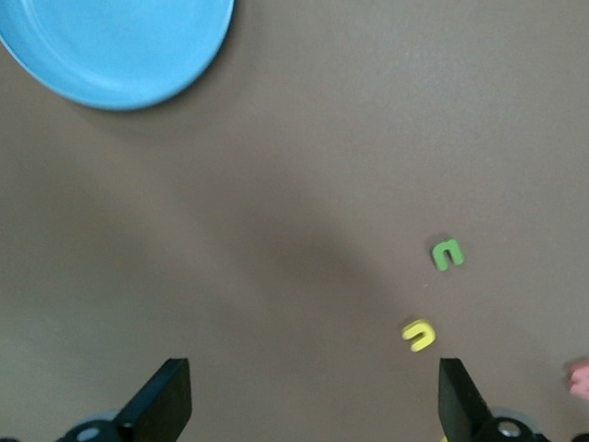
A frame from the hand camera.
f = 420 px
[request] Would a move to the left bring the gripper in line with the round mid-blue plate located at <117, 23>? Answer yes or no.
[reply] Yes.
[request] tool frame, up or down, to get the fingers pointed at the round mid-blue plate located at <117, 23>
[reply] Move the gripper up.
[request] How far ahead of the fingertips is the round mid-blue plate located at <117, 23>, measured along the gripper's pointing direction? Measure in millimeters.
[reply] 189 millimeters in the pointing direction.
